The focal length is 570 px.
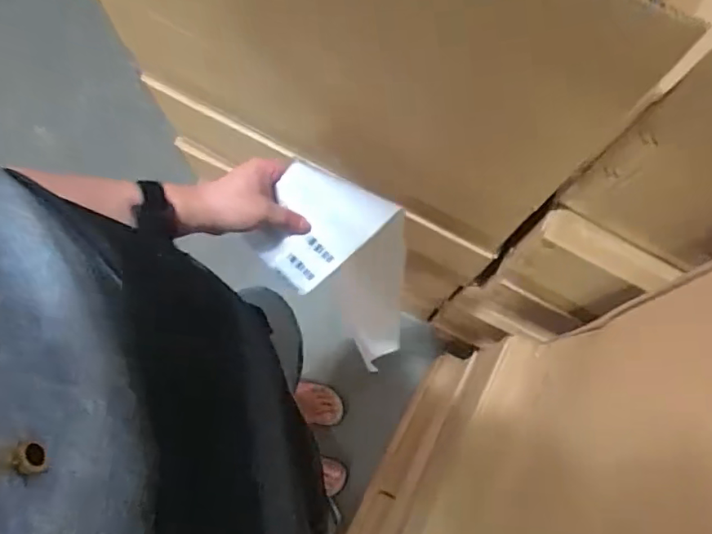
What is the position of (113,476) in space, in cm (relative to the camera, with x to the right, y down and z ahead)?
(-8.8, 7.6, 20.6)

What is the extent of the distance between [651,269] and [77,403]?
1.814 ft

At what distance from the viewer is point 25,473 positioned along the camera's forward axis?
0.184 metres

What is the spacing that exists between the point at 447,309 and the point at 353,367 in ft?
1.121

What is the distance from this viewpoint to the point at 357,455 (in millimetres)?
1383

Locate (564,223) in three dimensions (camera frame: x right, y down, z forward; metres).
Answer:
(0.223, -0.047, 0.607)

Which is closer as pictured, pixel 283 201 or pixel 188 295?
pixel 188 295

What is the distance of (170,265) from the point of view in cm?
33.3

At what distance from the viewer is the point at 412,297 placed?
126.5 cm

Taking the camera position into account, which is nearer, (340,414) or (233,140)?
(233,140)

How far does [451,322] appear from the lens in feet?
4.161

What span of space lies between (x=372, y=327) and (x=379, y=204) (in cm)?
36.4

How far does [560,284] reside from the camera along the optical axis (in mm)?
712

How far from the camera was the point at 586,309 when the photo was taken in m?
0.750

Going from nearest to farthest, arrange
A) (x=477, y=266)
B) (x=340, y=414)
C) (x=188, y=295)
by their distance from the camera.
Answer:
1. (x=188, y=295)
2. (x=477, y=266)
3. (x=340, y=414)

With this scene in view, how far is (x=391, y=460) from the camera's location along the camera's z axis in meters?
1.204

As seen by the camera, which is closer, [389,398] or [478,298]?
[478,298]

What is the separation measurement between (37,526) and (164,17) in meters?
0.584

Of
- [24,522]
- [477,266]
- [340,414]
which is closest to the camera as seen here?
[24,522]

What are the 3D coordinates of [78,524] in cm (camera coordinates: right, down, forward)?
(-9.1, 8.5, 18.6)

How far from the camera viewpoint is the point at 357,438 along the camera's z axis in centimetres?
140.5

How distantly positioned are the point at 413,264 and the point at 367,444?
1.660ft

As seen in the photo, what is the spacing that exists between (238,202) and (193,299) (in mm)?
225
